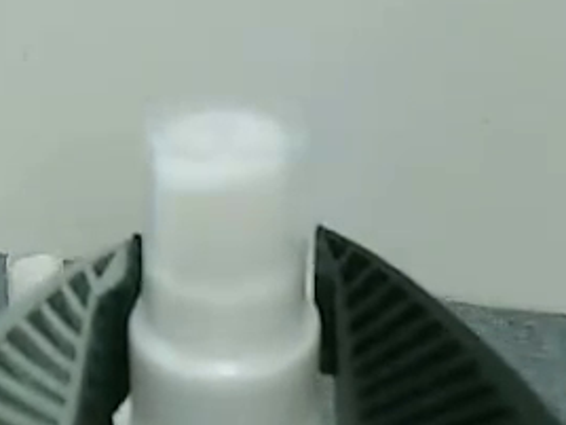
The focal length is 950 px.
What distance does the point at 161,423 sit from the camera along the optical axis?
0.399 feet

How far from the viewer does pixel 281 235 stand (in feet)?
0.380

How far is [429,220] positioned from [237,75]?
0.166 meters

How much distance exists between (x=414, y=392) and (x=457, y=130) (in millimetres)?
479

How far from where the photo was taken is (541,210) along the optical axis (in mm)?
616

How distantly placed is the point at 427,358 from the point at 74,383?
0.037 meters

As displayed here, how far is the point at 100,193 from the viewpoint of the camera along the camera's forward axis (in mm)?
538

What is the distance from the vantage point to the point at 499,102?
56.0cm

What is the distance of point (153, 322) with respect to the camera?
119mm

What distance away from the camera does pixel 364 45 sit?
1.701 feet

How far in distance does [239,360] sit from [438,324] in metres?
0.025

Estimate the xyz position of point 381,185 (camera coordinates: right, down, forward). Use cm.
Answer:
(5.9, -1.7, 57.6)

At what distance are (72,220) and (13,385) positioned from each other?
45.5 centimetres

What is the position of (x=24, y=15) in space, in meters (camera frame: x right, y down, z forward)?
(-0.129, -0.098, 0.467)

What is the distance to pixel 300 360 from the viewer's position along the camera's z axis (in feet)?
0.397

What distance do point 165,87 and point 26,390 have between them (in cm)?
42.0

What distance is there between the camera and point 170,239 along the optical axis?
114 mm

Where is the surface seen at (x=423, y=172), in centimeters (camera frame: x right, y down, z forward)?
(8.5, -2.4, 57.8)
